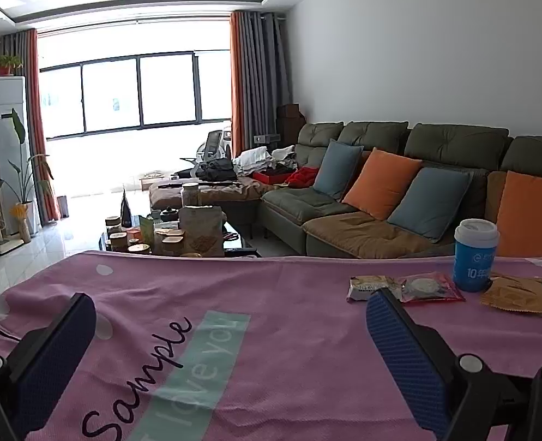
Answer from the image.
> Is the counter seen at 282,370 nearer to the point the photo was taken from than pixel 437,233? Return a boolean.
True
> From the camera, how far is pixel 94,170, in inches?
Roughly 169.4 inches from the viewpoint.
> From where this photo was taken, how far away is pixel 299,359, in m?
About 0.258 meters.
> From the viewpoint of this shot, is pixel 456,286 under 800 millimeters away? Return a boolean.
True
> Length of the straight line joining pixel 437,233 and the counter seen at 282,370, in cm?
Best guess: 131.3 centimeters.
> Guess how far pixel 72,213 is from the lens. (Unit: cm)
Somewhere near 354.3 centimeters.
